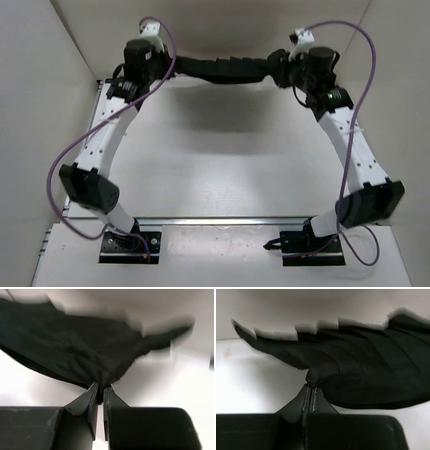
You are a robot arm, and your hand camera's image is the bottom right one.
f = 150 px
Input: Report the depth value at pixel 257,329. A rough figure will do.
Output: approx. 50 cm
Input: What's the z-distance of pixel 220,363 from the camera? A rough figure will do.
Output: approx. 47 cm
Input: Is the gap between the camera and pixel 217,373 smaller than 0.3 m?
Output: no
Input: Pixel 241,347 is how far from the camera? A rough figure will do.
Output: approx. 51 cm
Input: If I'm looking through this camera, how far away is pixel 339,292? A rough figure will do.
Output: approx. 45 cm
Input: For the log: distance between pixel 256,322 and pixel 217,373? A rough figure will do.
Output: approx. 19 cm
